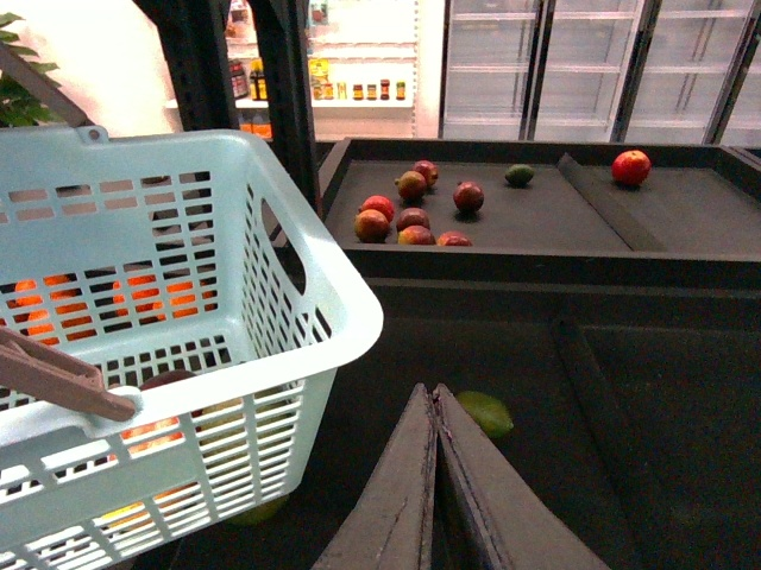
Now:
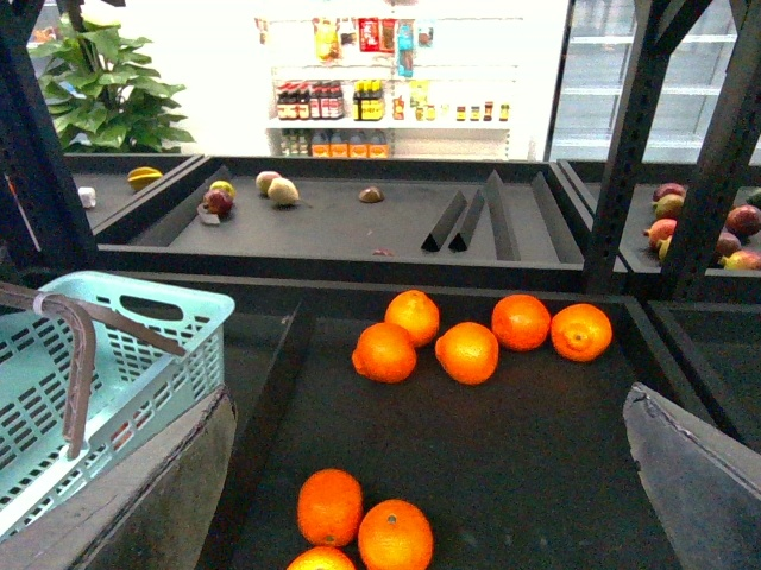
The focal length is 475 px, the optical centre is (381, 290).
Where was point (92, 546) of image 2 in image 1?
on the gripper
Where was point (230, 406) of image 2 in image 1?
on the gripper
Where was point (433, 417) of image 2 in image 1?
hidden
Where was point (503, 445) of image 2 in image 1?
hidden
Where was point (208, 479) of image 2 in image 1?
on the gripper
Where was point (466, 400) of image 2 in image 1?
hidden
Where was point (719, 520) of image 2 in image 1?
on the gripper
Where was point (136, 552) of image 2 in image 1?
on the gripper
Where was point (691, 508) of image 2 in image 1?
on the gripper
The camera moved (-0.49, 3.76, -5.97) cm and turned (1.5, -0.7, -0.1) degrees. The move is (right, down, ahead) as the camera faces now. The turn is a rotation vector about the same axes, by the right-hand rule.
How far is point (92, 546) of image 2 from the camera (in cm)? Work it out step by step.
Same point in image 1: it moves with the camera, so can't triangulate
Depth by eye ≈ 6.1 cm
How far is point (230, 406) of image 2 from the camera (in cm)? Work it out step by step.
Same point in image 1: it moves with the camera, so can't triangulate
Depth by eye ≈ 9.7 cm
